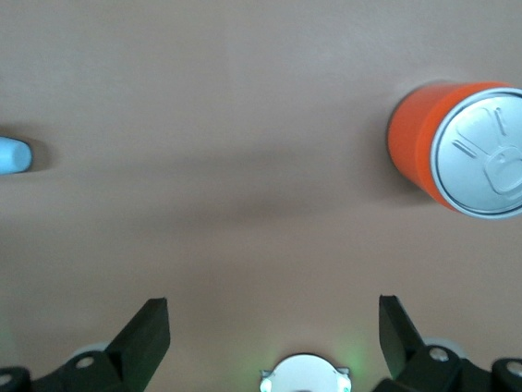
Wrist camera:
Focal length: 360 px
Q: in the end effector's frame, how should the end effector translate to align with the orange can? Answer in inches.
right: 9.2 inches and up: 2.3 inches

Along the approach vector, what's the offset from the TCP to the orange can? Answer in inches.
10.6 inches

